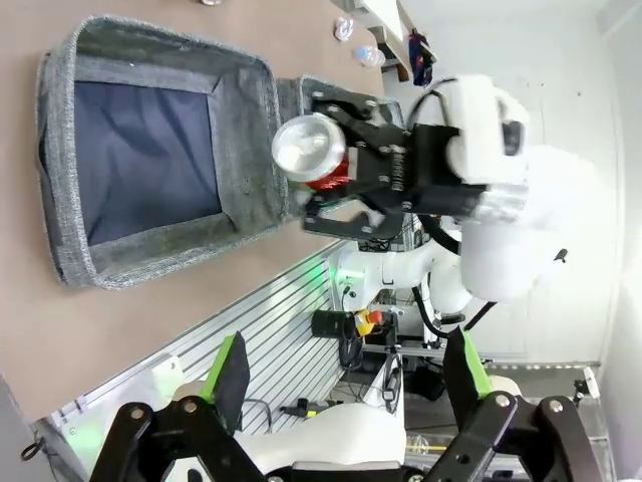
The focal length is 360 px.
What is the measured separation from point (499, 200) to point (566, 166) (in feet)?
0.293

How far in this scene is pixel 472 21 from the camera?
9.450ft

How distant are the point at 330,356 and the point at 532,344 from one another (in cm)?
347.4

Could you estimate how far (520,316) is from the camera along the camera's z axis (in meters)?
3.532

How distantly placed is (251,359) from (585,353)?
4166 mm

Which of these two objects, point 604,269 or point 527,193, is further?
point 604,269

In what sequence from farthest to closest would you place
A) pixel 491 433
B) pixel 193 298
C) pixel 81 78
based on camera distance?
1. pixel 193 298
2. pixel 81 78
3. pixel 491 433

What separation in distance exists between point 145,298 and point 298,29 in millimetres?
596

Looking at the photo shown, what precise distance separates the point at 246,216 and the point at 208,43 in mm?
232

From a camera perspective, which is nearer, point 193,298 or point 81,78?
point 81,78

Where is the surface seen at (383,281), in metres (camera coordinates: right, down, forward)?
(0.174, 0.103, 1.069)

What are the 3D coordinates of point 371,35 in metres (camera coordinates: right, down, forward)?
(0.156, -0.710, 1.077)

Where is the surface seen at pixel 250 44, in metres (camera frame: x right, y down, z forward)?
(-0.121, -0.327, 0.519)

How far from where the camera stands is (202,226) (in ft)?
1.412

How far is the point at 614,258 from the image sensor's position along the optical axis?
9.510 feet

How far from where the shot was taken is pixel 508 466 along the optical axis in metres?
1.304

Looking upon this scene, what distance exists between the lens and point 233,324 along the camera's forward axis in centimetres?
68.8

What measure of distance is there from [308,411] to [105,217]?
2.525 feet

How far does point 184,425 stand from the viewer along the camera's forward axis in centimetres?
8.6

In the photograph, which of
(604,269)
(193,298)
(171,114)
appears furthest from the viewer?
(604,269)

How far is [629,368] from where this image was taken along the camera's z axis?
7.659ft

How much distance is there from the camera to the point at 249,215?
48.0 centimetres

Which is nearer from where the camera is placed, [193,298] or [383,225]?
[383,225]
